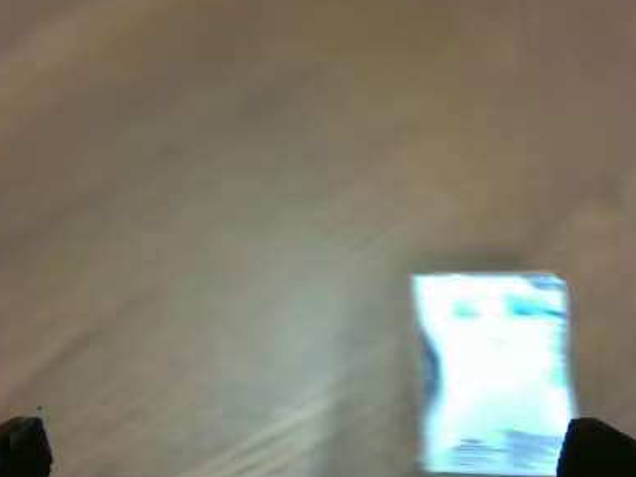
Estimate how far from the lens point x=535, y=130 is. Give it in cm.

37.3 centimetres

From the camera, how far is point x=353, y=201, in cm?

37.3 centimetres

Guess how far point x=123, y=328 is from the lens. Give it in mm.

367 millimetres

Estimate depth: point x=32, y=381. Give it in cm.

36.4 centimetres

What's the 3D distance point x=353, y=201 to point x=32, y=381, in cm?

25.7 centimetres

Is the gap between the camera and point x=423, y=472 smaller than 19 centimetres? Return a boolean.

false

